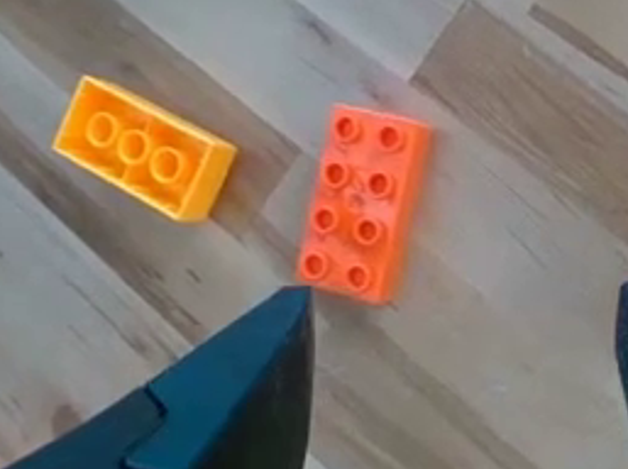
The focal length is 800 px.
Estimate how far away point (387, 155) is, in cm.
27.2
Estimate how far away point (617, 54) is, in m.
0.271
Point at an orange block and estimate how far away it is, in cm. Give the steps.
Pixel: (125, 138)
Edge pixels: (69, 113), (219, 190)
Span in the image = sqrt((219 - 69)^2 + (190 - 113)^2) = 169 px
Real span: about 6.6 cm
Depth = focal length * real span / span in the image = 800 * 6.6 / 169 = 31.2 cm
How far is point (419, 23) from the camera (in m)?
0.292
